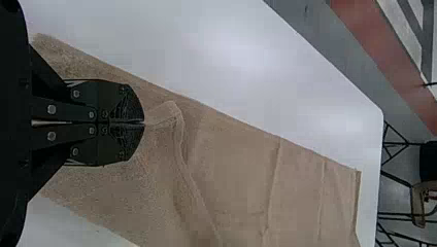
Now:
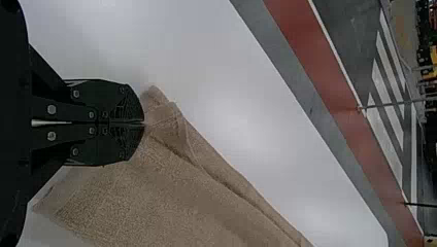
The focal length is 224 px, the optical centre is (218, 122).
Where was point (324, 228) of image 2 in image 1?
[298, 116]
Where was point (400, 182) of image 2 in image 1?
[419, 65]
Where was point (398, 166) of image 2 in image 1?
[416, 47]
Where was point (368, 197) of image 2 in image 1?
[382, 88]
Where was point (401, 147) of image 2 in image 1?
[420, 26]
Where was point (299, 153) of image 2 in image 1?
[251, 42]
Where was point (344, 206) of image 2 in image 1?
[324, 91]
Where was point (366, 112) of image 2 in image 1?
out of view
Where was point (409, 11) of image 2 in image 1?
out of view
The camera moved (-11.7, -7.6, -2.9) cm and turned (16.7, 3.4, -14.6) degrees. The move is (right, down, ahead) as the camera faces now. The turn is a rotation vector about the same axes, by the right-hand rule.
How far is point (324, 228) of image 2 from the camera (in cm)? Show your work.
Match in image 1: (298, 116)
Lens distortion: small
Without the rotation = (298, 116) rotated by (-16.7, -3.4, 14.6) degrees = (277, 201)
Disparity in x = 277 - 324 = -47 px
Pixels from centre = 277 - 218 = 59 px
Depth = (focal length * move right - pixels from centre * move ahead) / disparity = (224 * (-11.7) - 59 * (-2.9)) / (-47) = (-2620.8 - (-171.1)) / (-47) = -2449.7 / (-47) = 52.1 cm
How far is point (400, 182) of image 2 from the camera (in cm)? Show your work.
Match in image 1: (419, 65)
Lens distortion: small
Without the rotation = (419, 65) rotated by (-16.7, -3.4, 14.6) degrees = (396, 180)
Disparity in x = 396 - 400 = -4 px, too small to triangulate
Depth by eye ~ 440.9 cm
